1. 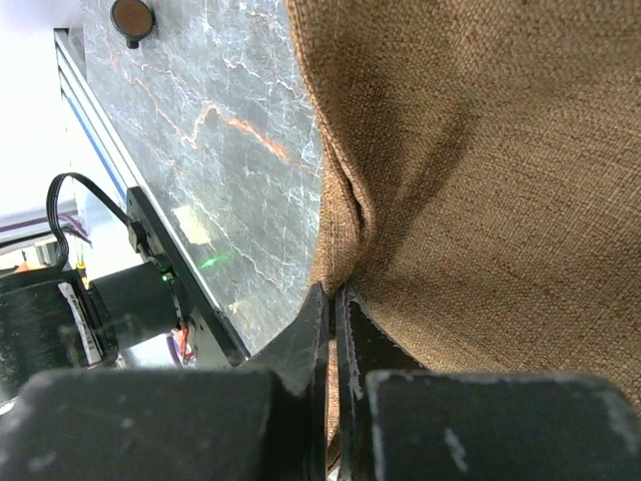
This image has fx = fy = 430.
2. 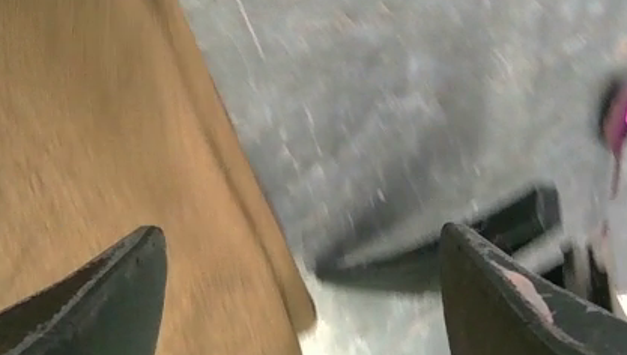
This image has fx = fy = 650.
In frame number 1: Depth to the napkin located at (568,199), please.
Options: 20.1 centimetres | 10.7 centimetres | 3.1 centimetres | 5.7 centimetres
10.7 centimetres
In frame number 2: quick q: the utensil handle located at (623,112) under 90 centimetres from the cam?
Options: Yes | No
Yes
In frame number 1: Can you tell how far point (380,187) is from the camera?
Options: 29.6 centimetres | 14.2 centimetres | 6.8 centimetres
14.2 centimetres
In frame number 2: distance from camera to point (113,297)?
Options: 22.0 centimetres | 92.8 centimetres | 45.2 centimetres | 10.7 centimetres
10.7 centimetres
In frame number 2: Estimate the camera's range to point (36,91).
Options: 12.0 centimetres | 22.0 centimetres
22.0 centimetres
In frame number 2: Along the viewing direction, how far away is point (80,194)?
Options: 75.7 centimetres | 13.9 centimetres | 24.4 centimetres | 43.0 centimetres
24.4 centimetres
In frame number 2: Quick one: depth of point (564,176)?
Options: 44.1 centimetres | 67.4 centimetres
44.1 centimetres
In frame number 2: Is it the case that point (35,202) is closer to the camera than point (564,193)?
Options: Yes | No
Yes
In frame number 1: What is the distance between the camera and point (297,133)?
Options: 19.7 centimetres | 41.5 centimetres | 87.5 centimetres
19.7 centimetres
